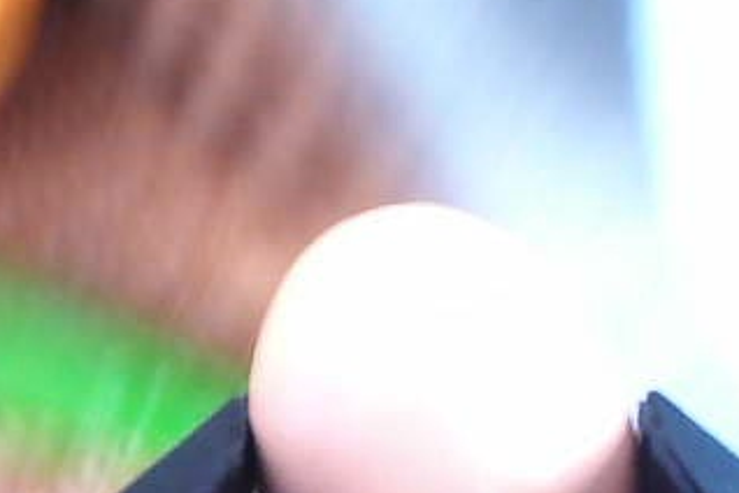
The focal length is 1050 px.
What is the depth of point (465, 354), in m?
0.11
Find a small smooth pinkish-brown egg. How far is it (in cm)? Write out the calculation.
Position in the image: (442, 403)
Edges: (264, 472), (633, 455)
Span in the image = √((633 − 264)² + (472 − 455)²) = 369 px
Actual span ≈ 4.0 cm
Depth = focal length × actual span / span in the image = 1050 × 4.0 / 369 = 11.4 cm
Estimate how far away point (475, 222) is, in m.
0.12
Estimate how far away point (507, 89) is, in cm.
29.0
